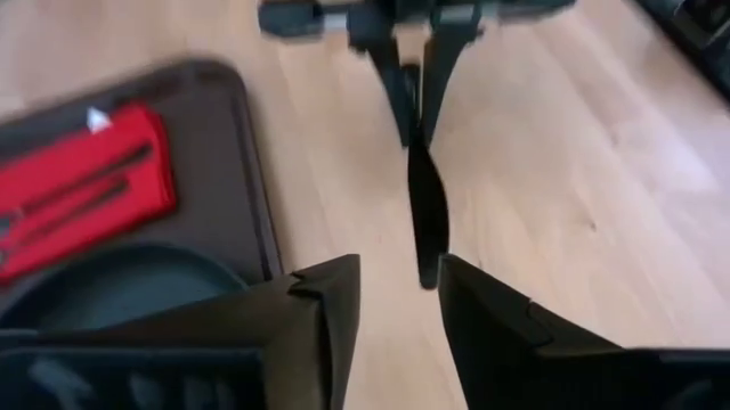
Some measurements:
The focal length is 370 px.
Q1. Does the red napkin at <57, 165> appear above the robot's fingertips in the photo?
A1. yes

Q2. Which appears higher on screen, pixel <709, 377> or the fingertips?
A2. the fingertips

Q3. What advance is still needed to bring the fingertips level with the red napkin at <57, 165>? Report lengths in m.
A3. around 0.236 m

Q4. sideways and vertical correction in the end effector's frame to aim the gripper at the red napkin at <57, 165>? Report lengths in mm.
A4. left by 301 mm; down by 23 mm

